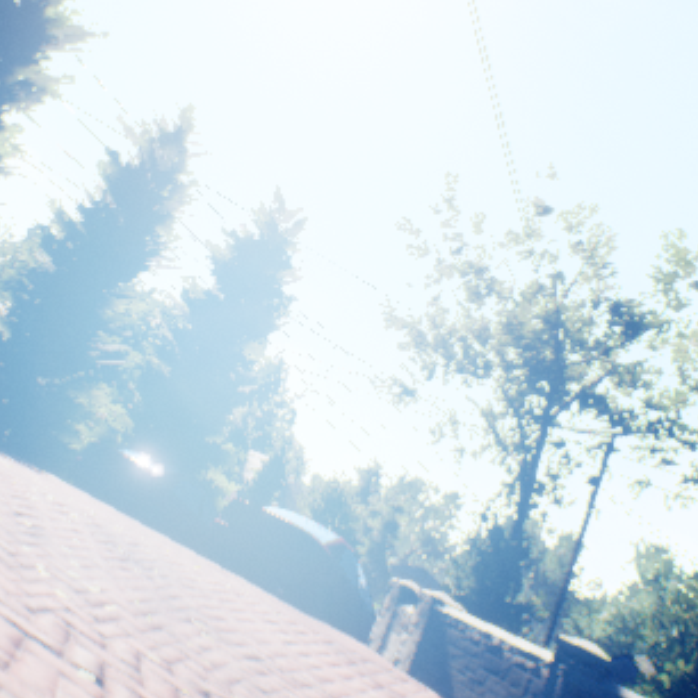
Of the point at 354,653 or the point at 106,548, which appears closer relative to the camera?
the point at 106,548

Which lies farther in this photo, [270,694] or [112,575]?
[112,575]

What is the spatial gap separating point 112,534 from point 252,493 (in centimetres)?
5479

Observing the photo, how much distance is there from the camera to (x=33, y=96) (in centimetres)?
1510

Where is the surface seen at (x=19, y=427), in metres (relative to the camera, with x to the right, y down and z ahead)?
(-7.59, 1.73, 16.08)

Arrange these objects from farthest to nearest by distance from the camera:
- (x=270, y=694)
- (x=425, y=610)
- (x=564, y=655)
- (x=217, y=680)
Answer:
(x=425, y=610) > (x=564, y=655) > (x=270, y=694) > (x=217, y=680)

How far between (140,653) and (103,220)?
50.4 ft

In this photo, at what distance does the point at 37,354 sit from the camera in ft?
57.6

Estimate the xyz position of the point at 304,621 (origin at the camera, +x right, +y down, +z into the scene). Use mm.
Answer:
(-561, 2837, 8164)

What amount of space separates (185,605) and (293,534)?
564 cm

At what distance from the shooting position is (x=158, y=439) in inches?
830

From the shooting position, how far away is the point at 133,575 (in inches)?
215

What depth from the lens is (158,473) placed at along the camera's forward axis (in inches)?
548

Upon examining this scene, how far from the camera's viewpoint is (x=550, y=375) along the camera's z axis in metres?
35.5

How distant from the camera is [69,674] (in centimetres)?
296

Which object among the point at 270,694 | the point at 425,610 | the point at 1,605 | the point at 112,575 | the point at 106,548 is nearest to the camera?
the point at 1,605

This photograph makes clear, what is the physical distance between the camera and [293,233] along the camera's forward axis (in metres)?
24.8

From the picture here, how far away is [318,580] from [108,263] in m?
10.6

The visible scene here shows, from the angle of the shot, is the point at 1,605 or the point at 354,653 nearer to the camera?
the point at 1,605

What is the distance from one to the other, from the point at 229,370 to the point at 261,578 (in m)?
12.6

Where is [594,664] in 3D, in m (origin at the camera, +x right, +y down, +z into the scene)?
(1.96, 2.57, 6.75)

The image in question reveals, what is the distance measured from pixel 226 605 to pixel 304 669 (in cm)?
101

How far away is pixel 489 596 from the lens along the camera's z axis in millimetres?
31123
